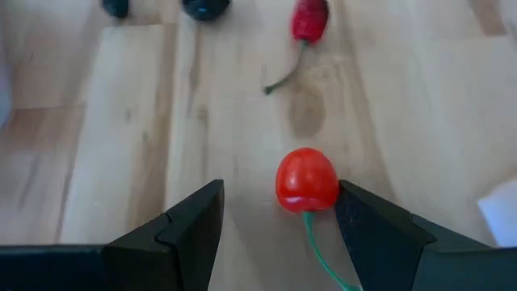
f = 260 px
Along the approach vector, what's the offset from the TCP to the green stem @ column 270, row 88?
0.037 meters
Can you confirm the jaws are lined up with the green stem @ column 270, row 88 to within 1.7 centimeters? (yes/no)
No
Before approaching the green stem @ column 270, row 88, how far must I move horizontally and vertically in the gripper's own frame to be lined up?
0.005 meters left; 0.038 meters up
